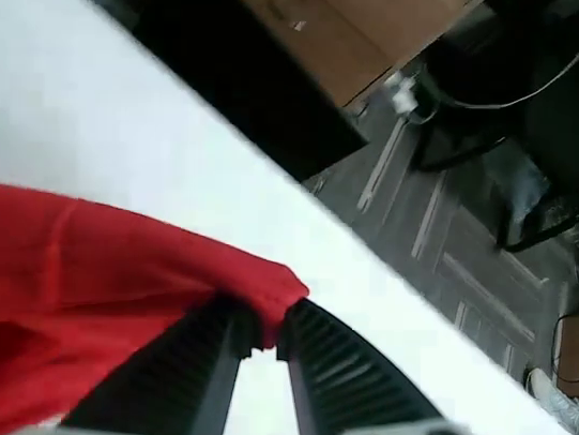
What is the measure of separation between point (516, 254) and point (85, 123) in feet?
5.725

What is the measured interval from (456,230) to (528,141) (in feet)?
1.245

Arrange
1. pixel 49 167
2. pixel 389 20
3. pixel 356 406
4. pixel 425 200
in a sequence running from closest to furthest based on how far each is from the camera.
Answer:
1. pixel 356 406
2. pixel 49 167
3. pixel 389 20
4. pixel 425 200

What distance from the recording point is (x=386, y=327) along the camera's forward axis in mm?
382

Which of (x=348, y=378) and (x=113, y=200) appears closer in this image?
(x=348, y=378)

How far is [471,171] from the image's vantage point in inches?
71.14

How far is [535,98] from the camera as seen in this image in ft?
4.704

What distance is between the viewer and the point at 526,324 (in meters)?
1.656

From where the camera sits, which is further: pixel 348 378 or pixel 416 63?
pixel 416 63

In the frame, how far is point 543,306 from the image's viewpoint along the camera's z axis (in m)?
1.738

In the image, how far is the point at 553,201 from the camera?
1885mm

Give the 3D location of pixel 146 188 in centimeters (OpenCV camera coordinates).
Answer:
(-9.4, -1.9, 31.7)

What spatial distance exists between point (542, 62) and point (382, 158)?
0.541 m

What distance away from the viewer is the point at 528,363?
1.584 meters

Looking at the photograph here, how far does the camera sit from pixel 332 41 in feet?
3.905

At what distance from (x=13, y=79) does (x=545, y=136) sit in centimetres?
141.3

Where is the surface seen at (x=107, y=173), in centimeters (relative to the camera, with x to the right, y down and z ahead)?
(-11.6, -2.8, 30.7)
